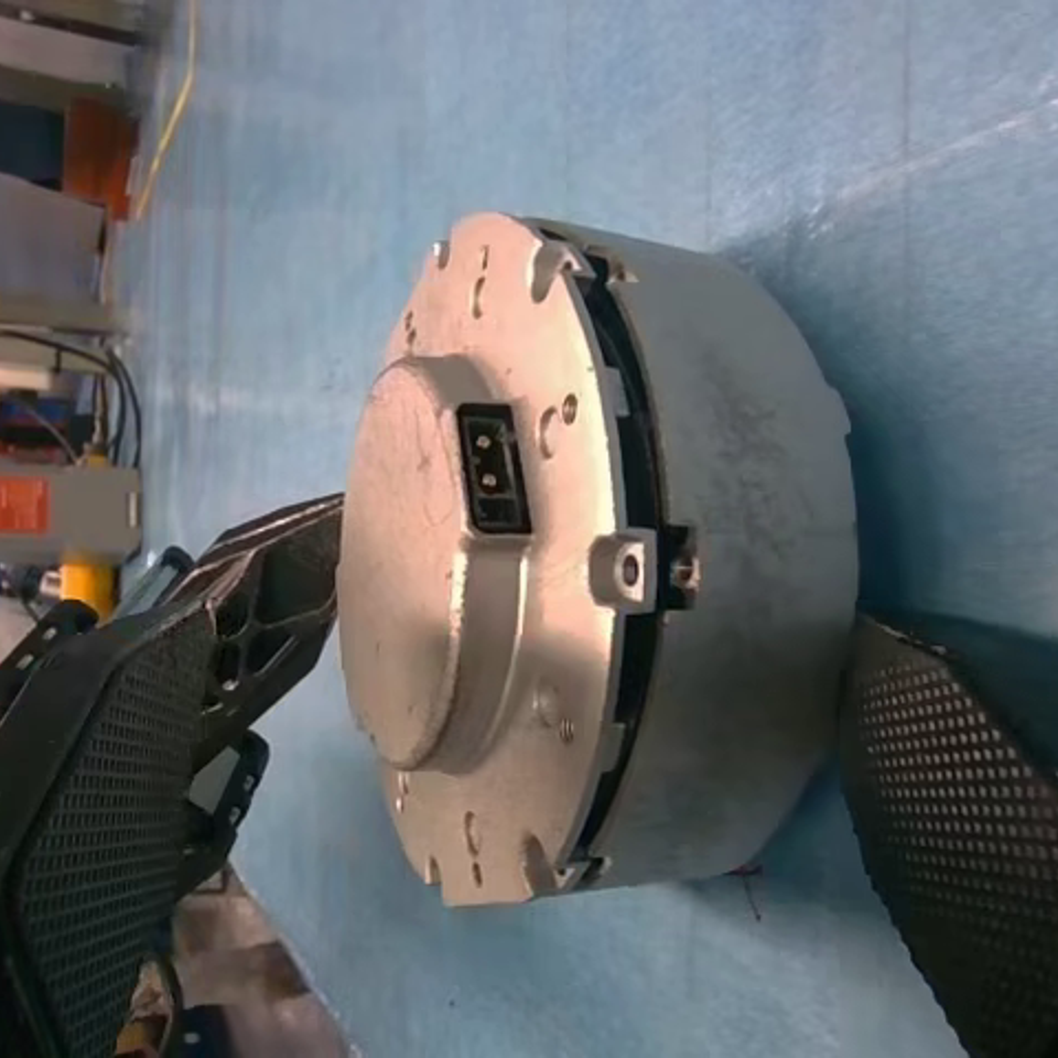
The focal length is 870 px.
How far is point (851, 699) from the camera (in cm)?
8.8
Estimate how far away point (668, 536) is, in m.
0.084
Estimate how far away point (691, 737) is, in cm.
8.9
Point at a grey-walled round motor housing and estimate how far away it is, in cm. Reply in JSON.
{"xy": [600, 563], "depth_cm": 8.4}
